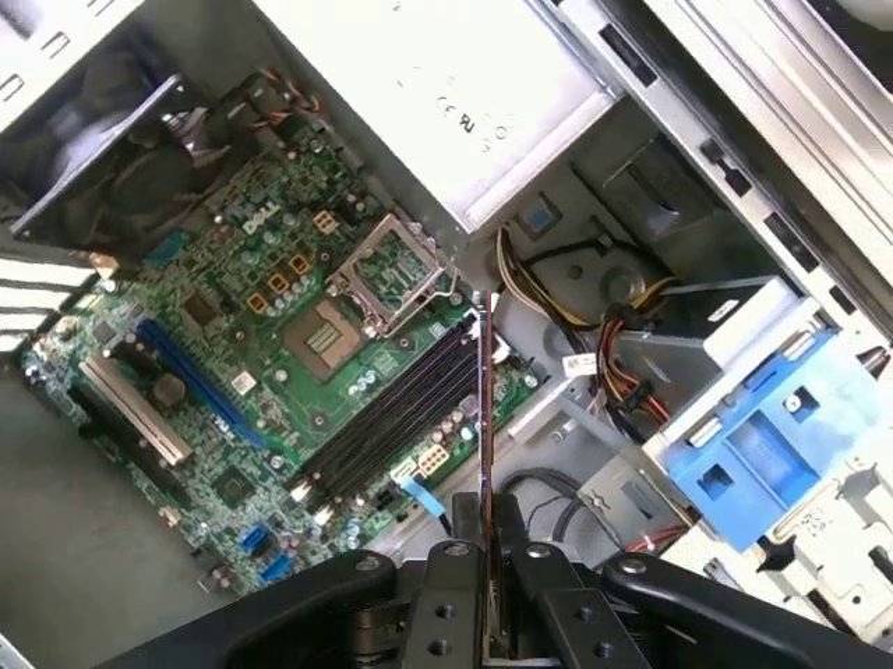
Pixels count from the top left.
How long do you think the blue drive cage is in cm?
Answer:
Approximately 8.1 centimetres.
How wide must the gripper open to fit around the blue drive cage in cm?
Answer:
Somewhere near 4.5 centimetres.
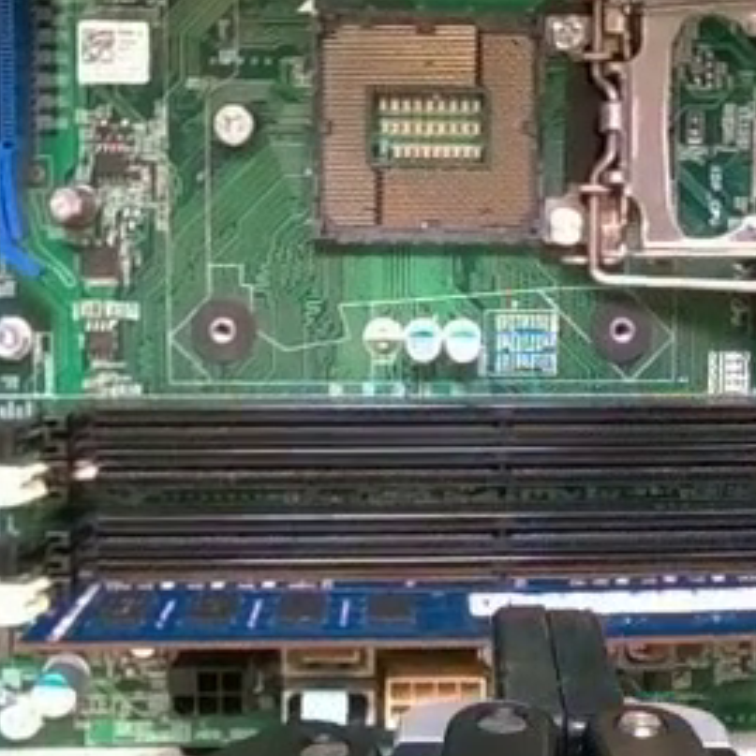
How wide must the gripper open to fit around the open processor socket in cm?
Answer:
Somewhere near 3.9 centimetres.
